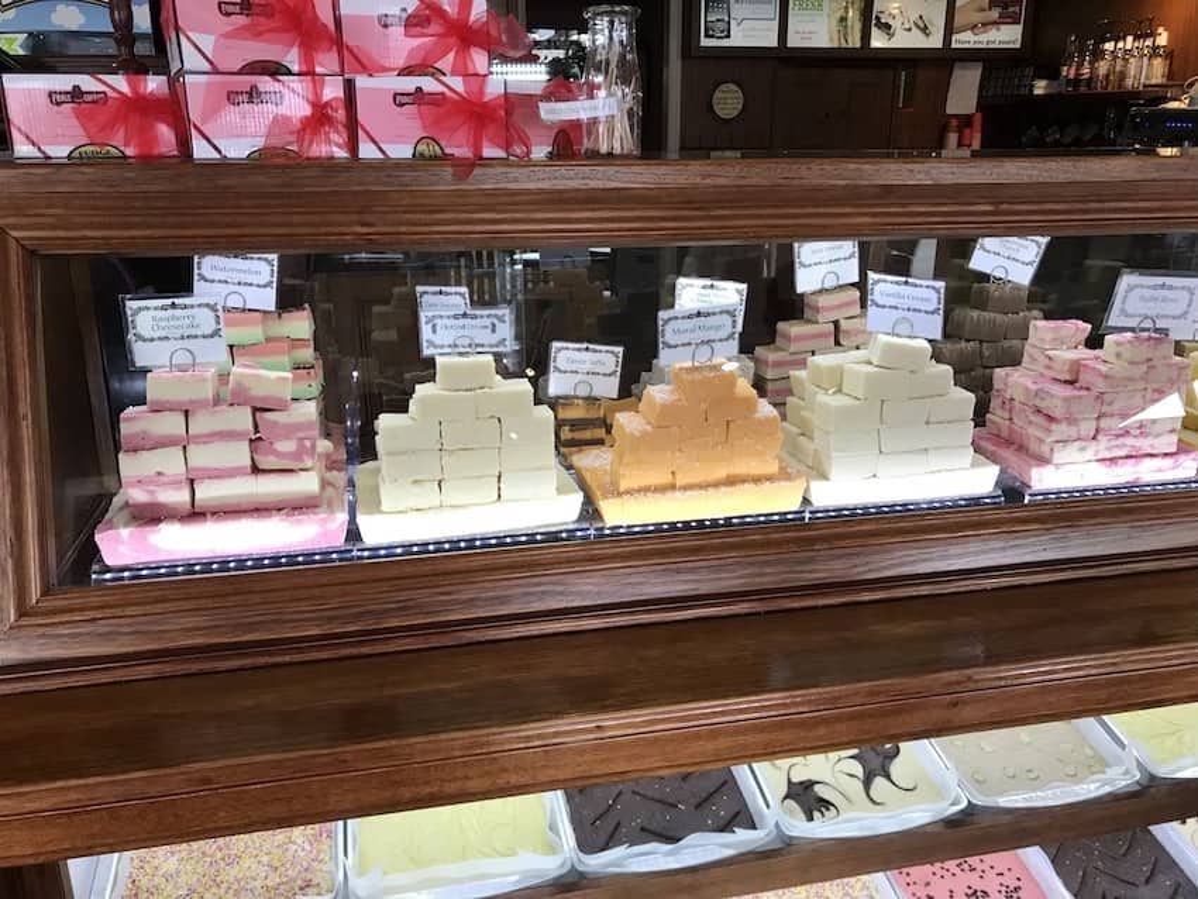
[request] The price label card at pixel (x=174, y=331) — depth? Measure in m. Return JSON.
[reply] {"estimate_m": 1.68}
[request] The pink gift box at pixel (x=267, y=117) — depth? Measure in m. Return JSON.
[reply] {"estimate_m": 1.48}
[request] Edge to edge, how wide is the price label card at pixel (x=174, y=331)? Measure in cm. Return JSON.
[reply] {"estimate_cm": 11}
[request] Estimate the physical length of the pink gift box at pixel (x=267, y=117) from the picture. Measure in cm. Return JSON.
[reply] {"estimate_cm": 16}
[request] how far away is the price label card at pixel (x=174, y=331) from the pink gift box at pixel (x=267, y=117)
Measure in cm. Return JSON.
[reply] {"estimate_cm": 31}
